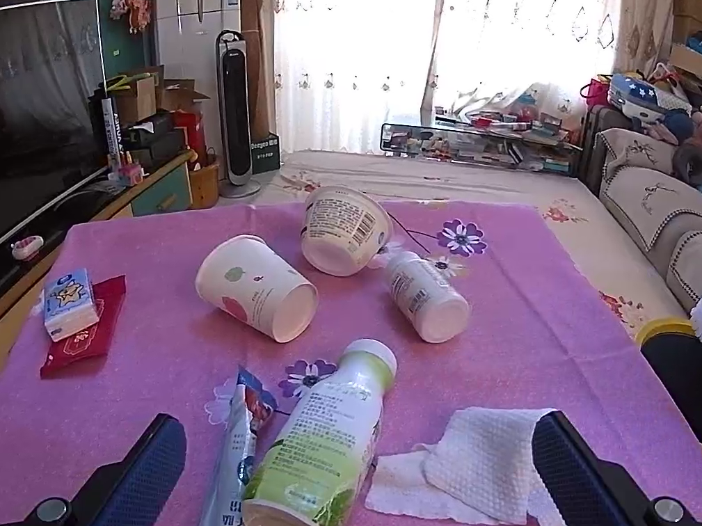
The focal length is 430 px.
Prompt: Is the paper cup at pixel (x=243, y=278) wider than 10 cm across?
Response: No.

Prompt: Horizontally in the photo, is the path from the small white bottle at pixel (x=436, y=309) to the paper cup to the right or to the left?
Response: left

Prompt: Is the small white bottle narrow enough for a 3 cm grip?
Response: No.

